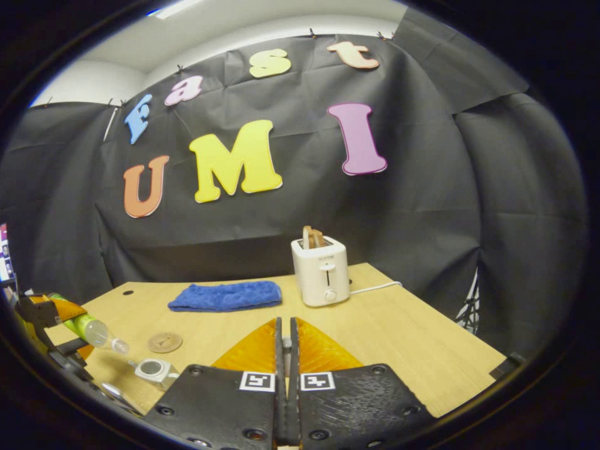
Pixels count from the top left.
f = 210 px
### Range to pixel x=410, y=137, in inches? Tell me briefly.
Somewhere near 21.5 in.

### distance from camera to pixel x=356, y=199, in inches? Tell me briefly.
24.7 in or so.

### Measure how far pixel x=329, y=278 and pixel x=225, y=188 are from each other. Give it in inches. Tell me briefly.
Roughly 19.5 in.

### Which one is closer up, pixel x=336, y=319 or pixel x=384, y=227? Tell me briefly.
Pixel x=336, y=319 is closest.

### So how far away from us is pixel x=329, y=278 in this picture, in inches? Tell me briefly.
That's 17.4 in.

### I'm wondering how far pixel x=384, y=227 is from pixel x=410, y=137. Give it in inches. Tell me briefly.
Around 13.9 in, point to point.

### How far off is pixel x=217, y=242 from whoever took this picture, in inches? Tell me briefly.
Approximately 26.9 in.

